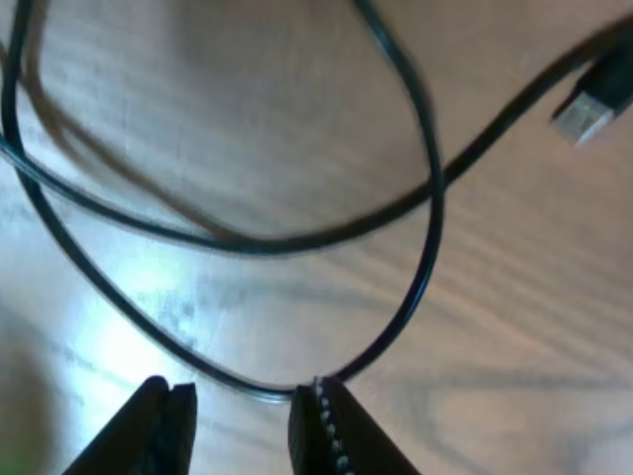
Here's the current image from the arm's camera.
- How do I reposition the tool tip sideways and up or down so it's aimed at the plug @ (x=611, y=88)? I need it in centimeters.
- 12.3cm to the right, 3.1cm up
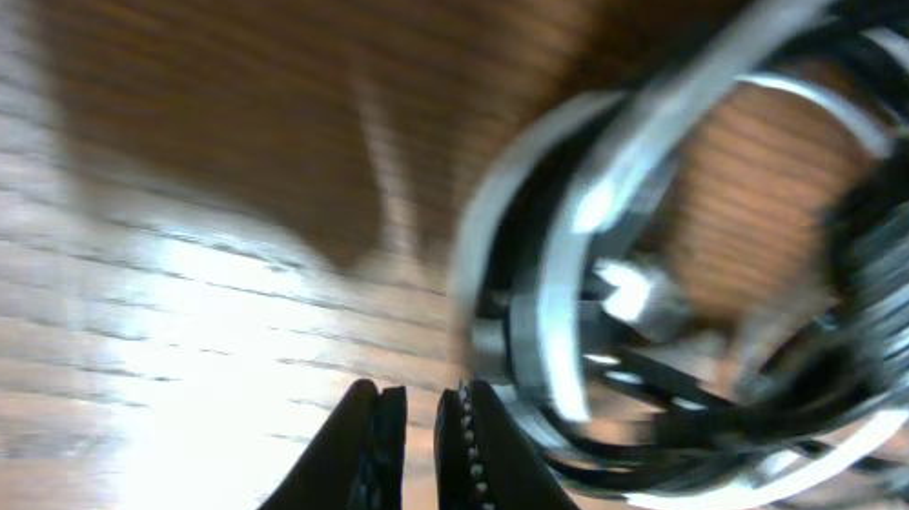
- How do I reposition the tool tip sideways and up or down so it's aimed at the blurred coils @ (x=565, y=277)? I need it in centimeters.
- 2.9cm to the right, 0.9cm up
